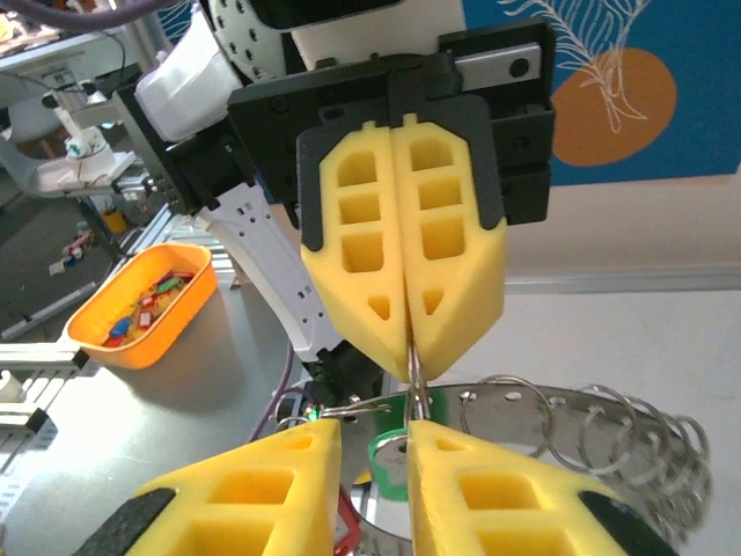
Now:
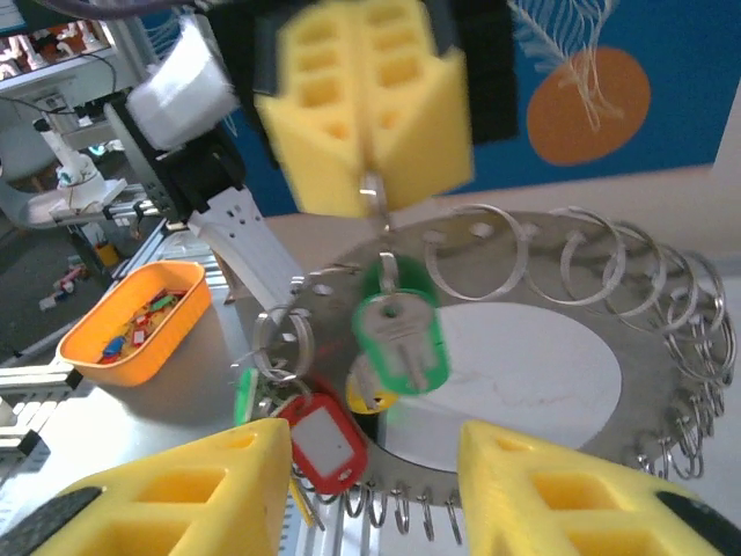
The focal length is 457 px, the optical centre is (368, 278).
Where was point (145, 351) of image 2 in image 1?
[151, 335]
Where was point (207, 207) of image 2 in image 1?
[217, 204]
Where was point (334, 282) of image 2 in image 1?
moved
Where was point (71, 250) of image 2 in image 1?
[79, 217]
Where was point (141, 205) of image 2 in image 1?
[150, 181]
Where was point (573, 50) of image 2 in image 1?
[599, 50]
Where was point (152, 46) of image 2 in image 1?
[163, 29]
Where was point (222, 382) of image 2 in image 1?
[228, 369]
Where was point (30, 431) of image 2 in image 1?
[38, 409]
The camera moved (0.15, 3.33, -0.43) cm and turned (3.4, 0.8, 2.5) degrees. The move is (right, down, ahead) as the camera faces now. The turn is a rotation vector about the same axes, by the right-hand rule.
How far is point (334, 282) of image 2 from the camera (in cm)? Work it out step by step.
Match in image 1: it moved, so can't triangulate
Depth: about 12.0 cm
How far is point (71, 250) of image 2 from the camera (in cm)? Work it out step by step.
Match in image 1: (79, 217)
Lens distortion: small
Without the rotation = (79, 217) rotated by (-3.4, -0.8, -2.5) degrees = (70, 257)
Shift in y = 257 - 250 = 7 px, too small to triangulate
Depth: about 286.2 cm
